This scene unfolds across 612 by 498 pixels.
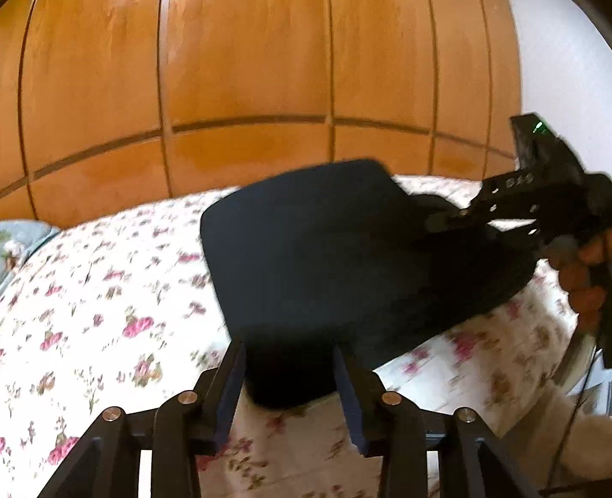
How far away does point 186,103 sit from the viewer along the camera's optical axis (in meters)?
0.453

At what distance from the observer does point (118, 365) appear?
0.135 metres

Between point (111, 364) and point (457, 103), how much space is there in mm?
1038

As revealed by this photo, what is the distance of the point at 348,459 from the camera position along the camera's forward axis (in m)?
0.097

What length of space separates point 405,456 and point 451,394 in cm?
11.1

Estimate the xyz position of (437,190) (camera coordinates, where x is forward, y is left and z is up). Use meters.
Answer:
(0.559, -0.315, 0.143)

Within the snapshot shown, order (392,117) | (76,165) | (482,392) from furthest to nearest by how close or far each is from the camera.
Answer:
(392,117) > (76,165) > (482,392)

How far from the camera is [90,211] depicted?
44.6cm

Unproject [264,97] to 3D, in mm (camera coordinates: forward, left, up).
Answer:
(513, 86, 341)

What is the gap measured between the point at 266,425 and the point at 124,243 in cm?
33.2

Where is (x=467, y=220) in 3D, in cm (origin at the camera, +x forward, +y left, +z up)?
(18.3, -13.1, 2.6)

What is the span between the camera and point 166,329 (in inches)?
6.74

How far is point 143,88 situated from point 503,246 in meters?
0.650

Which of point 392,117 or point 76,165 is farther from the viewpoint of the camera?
point 392,117

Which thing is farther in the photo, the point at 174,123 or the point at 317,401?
the point at 174,123

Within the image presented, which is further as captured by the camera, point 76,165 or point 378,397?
point 76,165

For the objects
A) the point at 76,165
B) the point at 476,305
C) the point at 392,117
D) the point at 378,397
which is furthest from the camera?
the point at 392,117

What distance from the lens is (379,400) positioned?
0.229 feet

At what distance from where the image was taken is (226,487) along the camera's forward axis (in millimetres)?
80

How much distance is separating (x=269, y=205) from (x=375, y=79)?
57.5cm

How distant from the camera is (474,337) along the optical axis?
6.45 inches

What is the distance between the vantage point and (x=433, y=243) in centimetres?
20.1

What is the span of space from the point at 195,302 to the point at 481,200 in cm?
24.3
